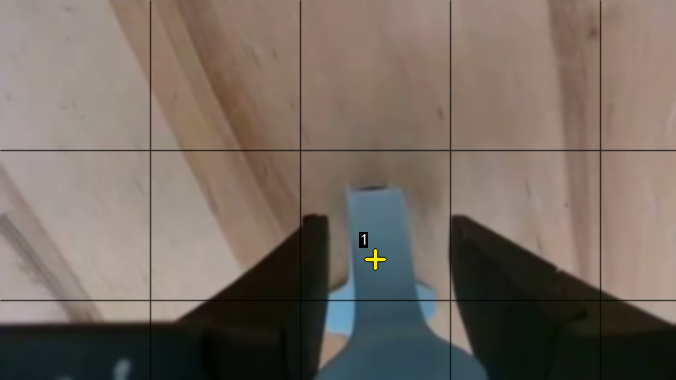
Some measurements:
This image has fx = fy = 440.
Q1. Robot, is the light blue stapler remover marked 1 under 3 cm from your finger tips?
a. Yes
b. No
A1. a. Yes

